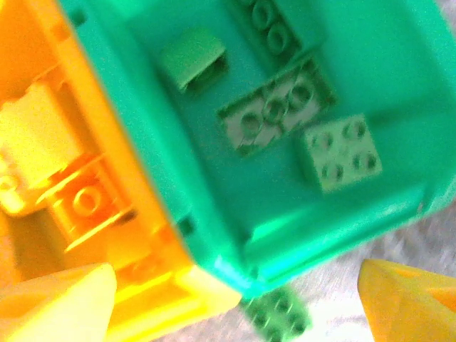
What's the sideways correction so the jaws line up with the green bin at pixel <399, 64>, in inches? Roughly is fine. 3 in right.
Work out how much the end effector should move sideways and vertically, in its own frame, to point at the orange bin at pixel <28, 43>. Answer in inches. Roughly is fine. 4 in left / 3 in up.
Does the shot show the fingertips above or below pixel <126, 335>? Above.
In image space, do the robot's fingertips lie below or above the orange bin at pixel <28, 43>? Below.
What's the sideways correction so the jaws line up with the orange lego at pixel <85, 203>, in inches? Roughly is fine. 3 in left.
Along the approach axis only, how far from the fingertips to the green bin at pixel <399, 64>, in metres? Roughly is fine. Around 0.06 m.
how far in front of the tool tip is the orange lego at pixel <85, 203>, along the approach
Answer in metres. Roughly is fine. Around 0.05 m.
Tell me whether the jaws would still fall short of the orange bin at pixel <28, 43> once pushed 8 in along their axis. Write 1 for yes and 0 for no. 0
